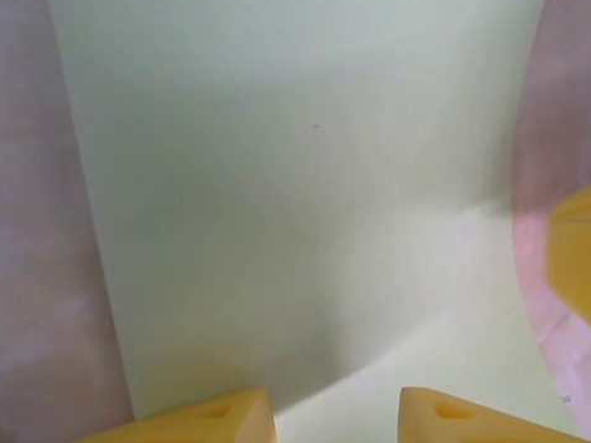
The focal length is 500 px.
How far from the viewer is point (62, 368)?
0.240 ft

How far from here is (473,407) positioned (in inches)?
3.07

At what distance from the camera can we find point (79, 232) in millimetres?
71

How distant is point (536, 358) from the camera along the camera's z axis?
0.139m

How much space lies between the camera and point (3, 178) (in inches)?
2.55

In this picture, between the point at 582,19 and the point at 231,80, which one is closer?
the point at 231,80

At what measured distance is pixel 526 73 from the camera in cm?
11.1

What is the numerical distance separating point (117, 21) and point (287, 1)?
0.027 metres

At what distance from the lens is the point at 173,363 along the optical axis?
0.082 metres

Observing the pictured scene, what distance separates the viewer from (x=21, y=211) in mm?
67

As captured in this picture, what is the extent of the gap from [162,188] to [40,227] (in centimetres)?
1.7

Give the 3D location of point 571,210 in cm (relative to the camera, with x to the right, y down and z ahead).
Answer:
(5.5, -0.2, 9.5)

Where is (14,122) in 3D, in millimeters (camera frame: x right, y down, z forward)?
(-35, -12, 64)

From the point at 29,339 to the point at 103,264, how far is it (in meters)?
0.014

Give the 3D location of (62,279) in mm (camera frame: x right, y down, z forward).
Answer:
(-33, 8, 71)

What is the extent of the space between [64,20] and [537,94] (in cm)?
10.1

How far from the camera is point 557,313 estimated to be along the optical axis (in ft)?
0.457

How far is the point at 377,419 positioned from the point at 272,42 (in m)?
0.081

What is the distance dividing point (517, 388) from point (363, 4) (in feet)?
0.369

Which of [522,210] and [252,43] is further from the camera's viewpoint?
[522,210]

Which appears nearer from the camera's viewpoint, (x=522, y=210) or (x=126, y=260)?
(x=126, y=260)
